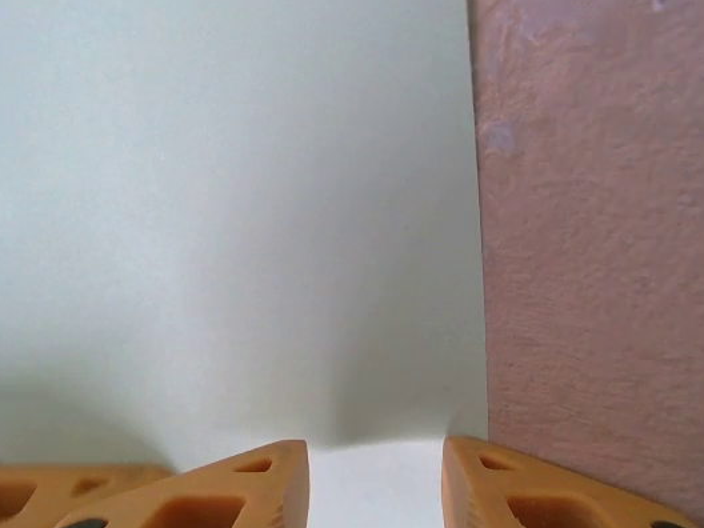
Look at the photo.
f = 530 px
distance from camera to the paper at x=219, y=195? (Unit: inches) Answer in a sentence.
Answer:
The distance from the camera to the paper at x=219, y=195 is 3.7in.
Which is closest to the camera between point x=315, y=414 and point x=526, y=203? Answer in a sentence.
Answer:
Comparing point x=315, y=414 and point x=526, y=203, the smaller distance from the camera belongs to point x=526, y=203.
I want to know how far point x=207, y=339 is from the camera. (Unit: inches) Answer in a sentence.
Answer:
From where the picture was taken, point x=207, y=339 is about 4.4in away.
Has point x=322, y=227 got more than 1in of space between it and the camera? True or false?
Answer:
True.
